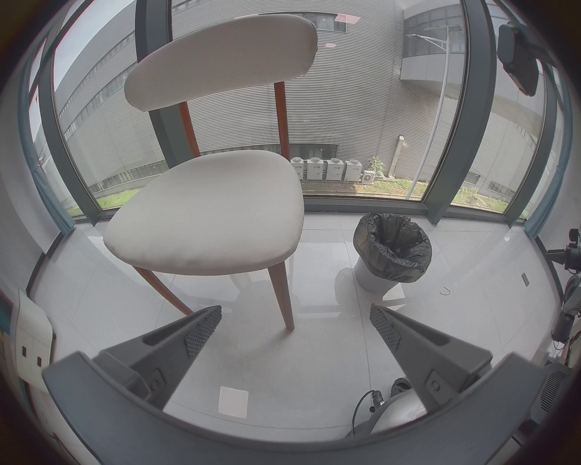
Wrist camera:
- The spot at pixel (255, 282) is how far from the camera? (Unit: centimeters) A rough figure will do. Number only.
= 60
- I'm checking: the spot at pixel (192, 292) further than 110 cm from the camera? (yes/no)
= No.
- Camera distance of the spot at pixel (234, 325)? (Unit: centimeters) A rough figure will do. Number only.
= 49
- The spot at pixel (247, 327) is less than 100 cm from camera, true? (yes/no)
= Yes.
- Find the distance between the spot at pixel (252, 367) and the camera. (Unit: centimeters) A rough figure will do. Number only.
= 39
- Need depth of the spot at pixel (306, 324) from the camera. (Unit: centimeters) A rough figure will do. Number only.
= 49
